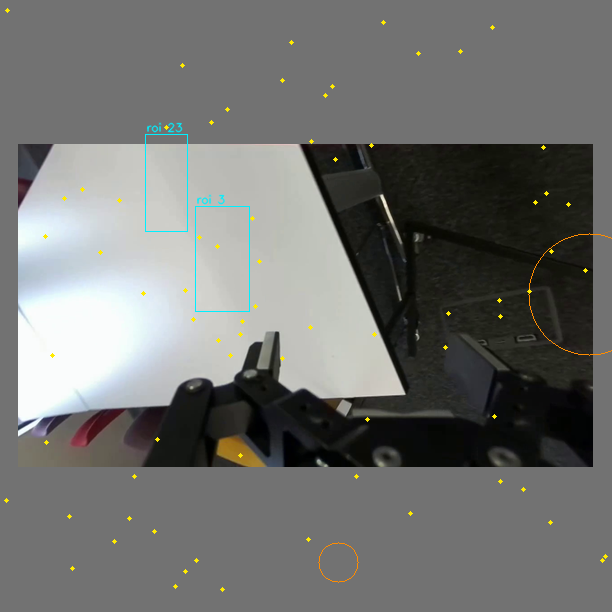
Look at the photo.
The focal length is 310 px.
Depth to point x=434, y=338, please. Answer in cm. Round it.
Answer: 125 cm.
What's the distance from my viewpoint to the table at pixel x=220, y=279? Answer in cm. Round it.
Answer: 63 cm.
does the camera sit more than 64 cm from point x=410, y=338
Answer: Yes.
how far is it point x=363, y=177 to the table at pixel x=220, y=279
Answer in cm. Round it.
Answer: 51 cm.
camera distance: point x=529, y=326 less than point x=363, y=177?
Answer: No.
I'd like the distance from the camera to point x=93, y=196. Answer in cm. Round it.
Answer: 72 cm.
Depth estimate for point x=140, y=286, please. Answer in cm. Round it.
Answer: 78 cm.
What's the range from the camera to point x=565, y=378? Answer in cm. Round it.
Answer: 107 cm.
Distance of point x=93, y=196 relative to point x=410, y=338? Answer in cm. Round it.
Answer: 109 cm.
